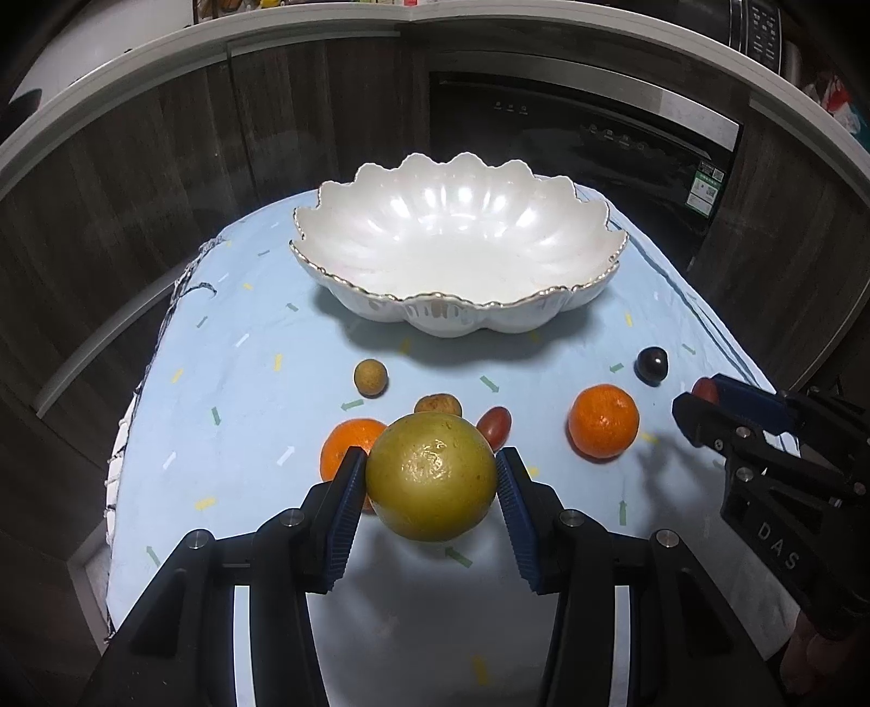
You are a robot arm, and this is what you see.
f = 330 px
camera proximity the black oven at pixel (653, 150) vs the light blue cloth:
The light blue cloth
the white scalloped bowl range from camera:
12.5 inches
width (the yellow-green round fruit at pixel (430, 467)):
1.7 inches
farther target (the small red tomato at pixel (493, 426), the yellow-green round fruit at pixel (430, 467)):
The small red tomato
